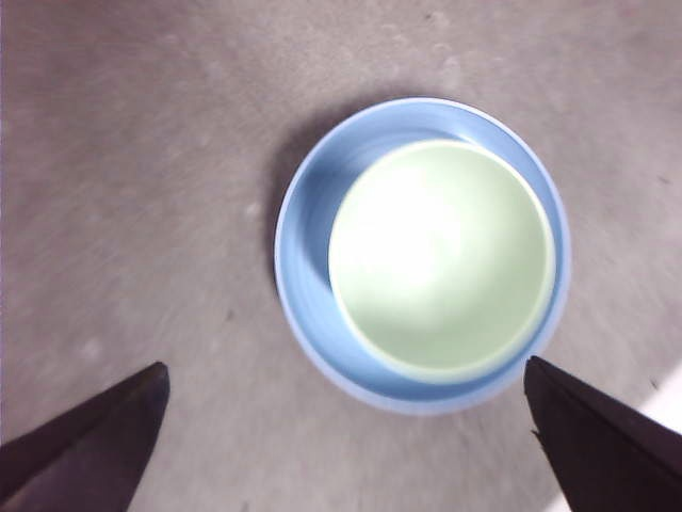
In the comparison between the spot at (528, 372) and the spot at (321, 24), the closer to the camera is the spot at (528, 372).
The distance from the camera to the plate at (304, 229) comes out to 12.0 inches.
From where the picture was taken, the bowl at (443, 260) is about 13.2 inches away.
